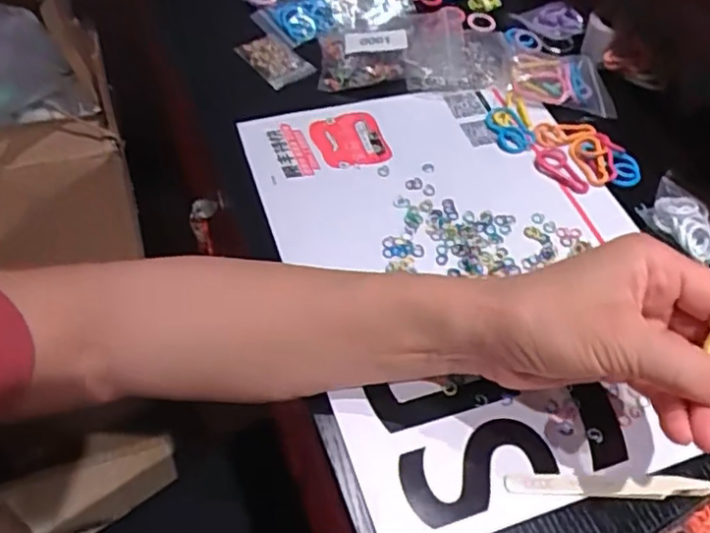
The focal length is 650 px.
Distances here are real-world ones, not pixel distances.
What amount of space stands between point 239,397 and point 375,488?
0.294 ft

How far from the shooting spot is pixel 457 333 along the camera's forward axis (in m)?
0.31

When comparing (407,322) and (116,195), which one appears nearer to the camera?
(407,322)

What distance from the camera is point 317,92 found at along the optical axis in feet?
1.71

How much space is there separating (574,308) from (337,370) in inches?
4.93

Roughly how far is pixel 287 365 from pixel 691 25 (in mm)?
493

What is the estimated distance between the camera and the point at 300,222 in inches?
17.33

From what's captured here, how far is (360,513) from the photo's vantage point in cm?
32.6

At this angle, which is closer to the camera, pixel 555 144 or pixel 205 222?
pixel 555 144

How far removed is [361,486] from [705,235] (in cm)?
28.8

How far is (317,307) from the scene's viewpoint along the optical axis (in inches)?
13.20

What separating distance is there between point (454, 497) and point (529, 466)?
0.04 meters

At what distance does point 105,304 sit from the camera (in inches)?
13.95

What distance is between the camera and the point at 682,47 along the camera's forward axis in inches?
23.05

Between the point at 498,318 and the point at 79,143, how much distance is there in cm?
67.6

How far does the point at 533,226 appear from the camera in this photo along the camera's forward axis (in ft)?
1.46

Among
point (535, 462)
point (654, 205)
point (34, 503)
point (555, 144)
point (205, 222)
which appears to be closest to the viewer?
point (535, 462)

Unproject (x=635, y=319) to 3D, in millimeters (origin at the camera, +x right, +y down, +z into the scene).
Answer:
(123, 23, 280)

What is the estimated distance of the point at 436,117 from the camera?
51.9cm

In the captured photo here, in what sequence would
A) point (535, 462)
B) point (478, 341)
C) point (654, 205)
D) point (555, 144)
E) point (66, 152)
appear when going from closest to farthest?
point (478, 341) → point (535, 462) → point (654, 205) → point (555, 144) → point (66, 152)

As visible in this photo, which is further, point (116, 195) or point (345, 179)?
point (116, 195)

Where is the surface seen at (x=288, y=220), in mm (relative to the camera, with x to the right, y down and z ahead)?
(-45, -31, 441)

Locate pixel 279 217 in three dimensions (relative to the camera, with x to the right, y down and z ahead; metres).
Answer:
(-0.051, -0.033, 0.443)
